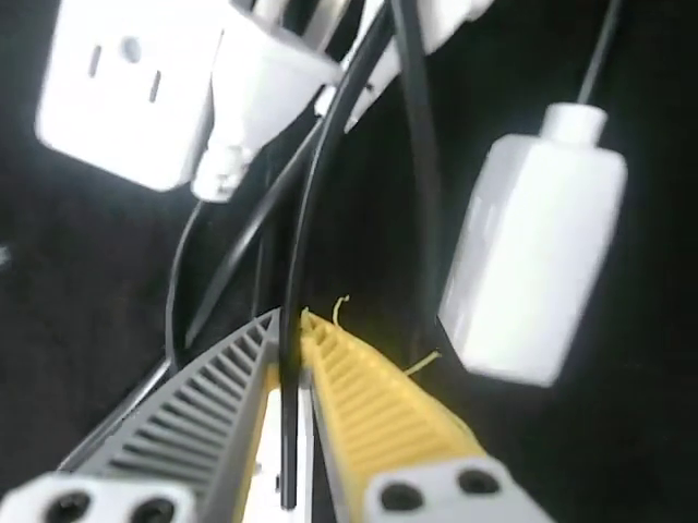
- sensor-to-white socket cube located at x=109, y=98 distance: 89 mm
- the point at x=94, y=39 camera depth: 85 mm
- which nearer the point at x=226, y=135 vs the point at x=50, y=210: The point at x=226, y=135
